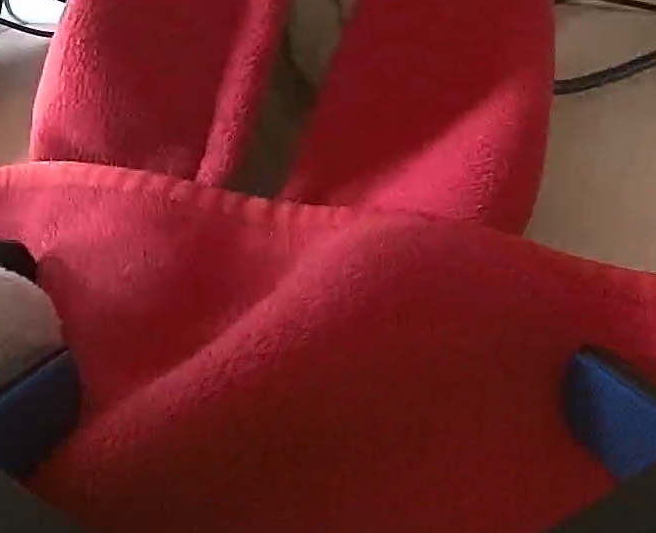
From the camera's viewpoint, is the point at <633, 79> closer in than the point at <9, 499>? No.
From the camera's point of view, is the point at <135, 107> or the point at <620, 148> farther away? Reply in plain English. Comparing the point at <135, 107> and the point at <620, 148>, the more distant object is the point at <620, 148>.
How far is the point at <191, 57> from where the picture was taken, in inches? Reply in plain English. The picture puts the point at <191, 57> at a depth of 8.7 inches.
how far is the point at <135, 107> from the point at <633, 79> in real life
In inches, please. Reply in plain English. Measured in 3D, the distance from the point at <633, 79> to the point at <135, 107> is 8.0 inches.
